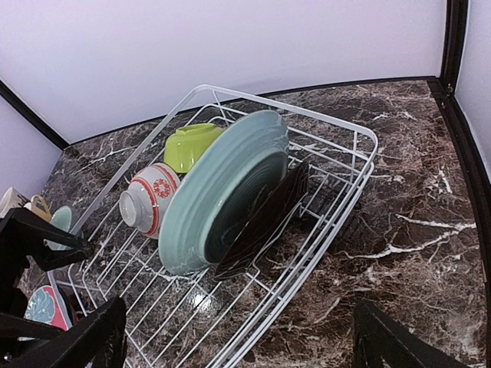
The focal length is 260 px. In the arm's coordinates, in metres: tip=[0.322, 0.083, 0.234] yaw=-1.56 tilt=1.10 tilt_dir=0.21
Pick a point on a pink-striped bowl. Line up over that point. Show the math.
Pink-striped bowl: pixel (146, 199)
Where the gripper would land: (310, 333)
Offset right in the picture ≈ -0.172 m
Offset up in the picture ≈ 0.160 m
Picture right, in the arm's axes = (cos(yaw), sin(yaw)) = (cos(-1.56), sin(-1.56)) = (0.011, -1.000)
Picture up, in the arm's axes = (-sin(yaw), cos(yaw)) = (1.000, 0.011)
Move = offset right × picture right + offset up × picture up = -0.172 × (0.011, -1.000) + 0.160 × (1.000, 0.011) = (0.158, 0.174) m
Goal = tip + move = (0.322, 0.083) + (0.158, 0.174) = (0.480, 0.257) m
Distance to move = √(0.158² + 0.174²) = 0.235 m
Lined up already (within 0.02 m)? 0.235 ≥ 0.02, so no
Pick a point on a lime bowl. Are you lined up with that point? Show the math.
Lime bowl: pixel (188, 144)
Where the gripper would land: (310, 333)
Offset right in the picture ≈ -0.116 m
Offset up in the picture ≈ 0.233 m
Picture right, in the arm's axes = (cos(yaw), sin(yaw)) = (cos(-1.56), sin(-1.56)) = (0.011, -1.000)
Picture up, in the arm's axes = (-sin(yaw), cos(yaw)) = (1.000, 0.011)
Move = offset right × picture right + offset up × picture up = -0.116 × (0.011, -1.000) + 0.233 × (1.000, 0.011) = (0.232, 0.119) m
Goal = tip + move = (0.322, 0.083) + (0.232, 0.119) = (0.554, 0.202) m
Distance to move = √(0.232² + 0.119²) = 0.261 m
Lined up (within 0.02 m)? 0.261 ≥ 0.02, so no
